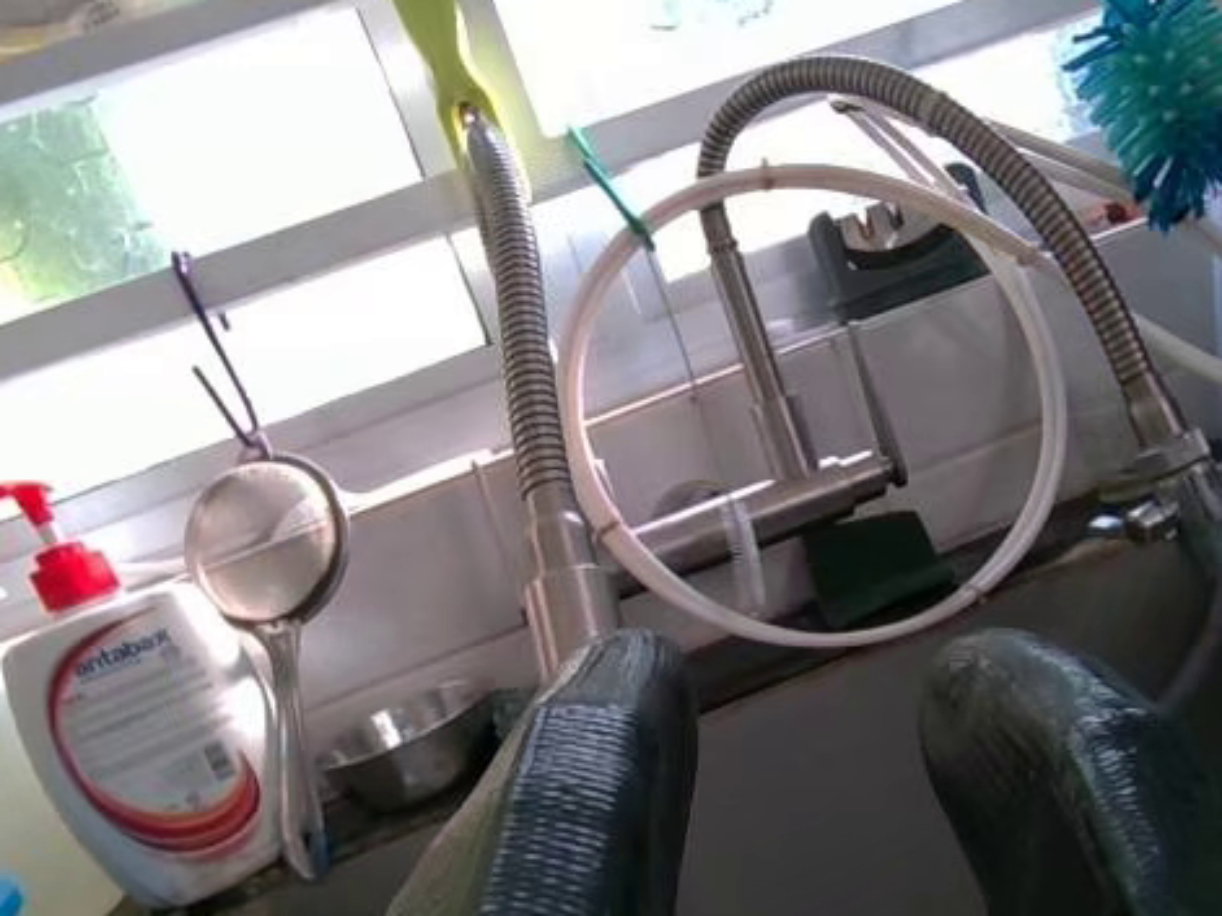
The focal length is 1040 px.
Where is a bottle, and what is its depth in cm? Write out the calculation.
Location: (146, 709)
Endpoints: (72, 541), (218, 890)
Size in pixels = √((218 - 72)² + (890 - 541)²) = 378 px
Actual size ≈ 16.0 cm
Depth = focal length · actual size / size in pixels = 1040 · 16.0 / 378 = 44.0 cm
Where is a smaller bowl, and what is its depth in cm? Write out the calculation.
Location: (421, 746)
Endpoints: (330, 785), (491, 719)
Size in pixels = √((491 - 330)² + (785 - 719)²) = 174 px
Actual size ≈ 7.6 cm
Depth = focal length · actual size / size in pixels = 1040 · 7.6 / 174 = 45.4 cm
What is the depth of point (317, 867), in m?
0.452
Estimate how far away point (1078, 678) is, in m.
0.080
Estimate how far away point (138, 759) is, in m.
0.432
